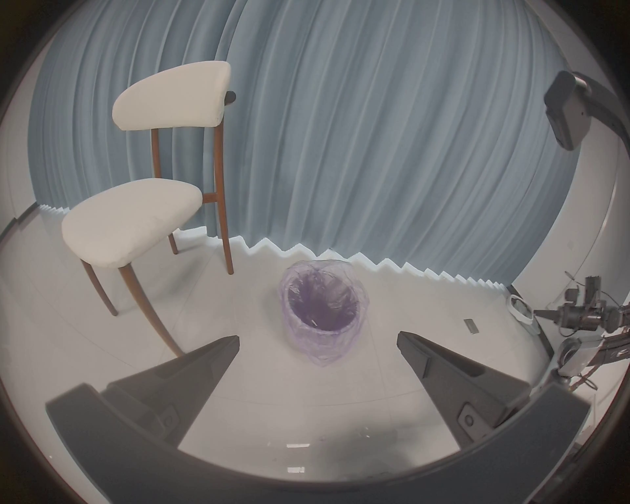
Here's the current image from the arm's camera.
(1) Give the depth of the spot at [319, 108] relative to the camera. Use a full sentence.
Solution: The z-distance from the camera to the spot at [319, 108] is 54.5 cm.
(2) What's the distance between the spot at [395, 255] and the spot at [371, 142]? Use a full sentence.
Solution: The straight-line distance between the spot at [395, 255] and the spot at [371, 142] is 73.2 cm.
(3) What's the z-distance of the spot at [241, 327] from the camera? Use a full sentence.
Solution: Relative to the camera, the spot at [241, 327] sits at a depth of 57.9 cm.
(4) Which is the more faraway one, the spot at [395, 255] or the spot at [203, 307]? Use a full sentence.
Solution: For the spot at [395, 255] versus the spot at [203, 307], the deeper object is the spot at [395, 255].
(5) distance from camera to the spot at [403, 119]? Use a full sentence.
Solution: The camera is separated from the spot at [403, 119] by 55.0 cm.
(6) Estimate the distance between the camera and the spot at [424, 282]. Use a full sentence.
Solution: The camera is separated from the spot at [424, 282] by 108.9 cm.
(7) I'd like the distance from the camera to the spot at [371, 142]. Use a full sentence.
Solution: The range from the camera to the spot at [371, 142] is 67.8 cm.
